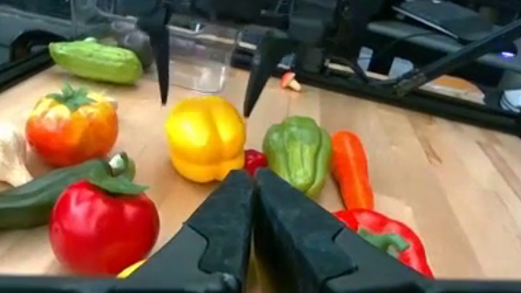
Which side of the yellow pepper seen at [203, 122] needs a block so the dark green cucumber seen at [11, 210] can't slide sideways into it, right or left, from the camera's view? left
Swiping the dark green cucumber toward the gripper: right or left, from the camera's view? right
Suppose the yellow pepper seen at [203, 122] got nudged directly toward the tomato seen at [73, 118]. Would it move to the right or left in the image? left
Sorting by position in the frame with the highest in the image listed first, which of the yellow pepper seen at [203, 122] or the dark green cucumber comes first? the yellow pepper
